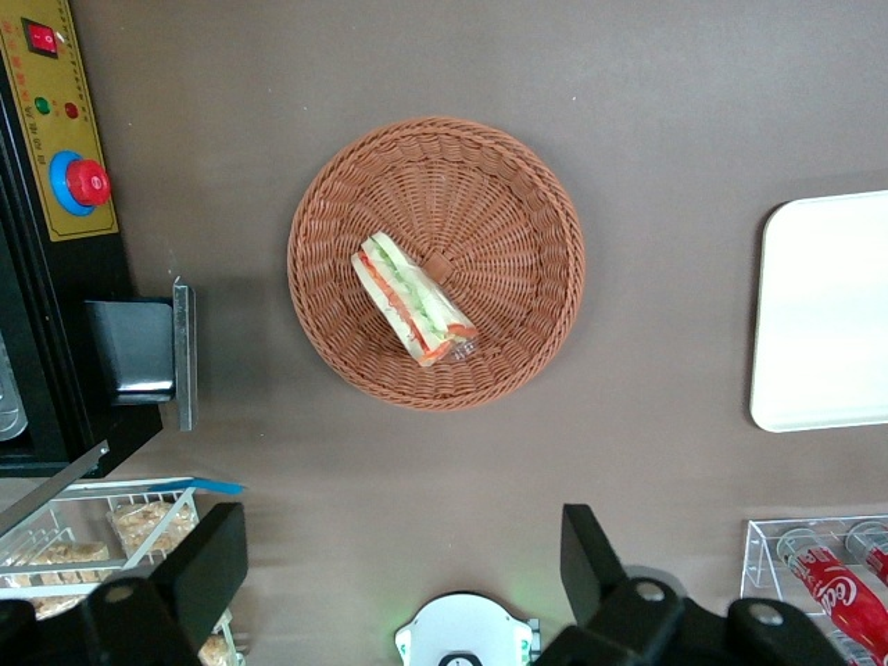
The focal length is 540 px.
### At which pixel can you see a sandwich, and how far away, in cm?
column 412, row 300, 51 centimetres

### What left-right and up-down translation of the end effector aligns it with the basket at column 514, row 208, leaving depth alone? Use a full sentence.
Aiming the tool tip at the basket at column 514, row 208 without moving forward requires 8 centimetres to the right and 12 centimetres up.

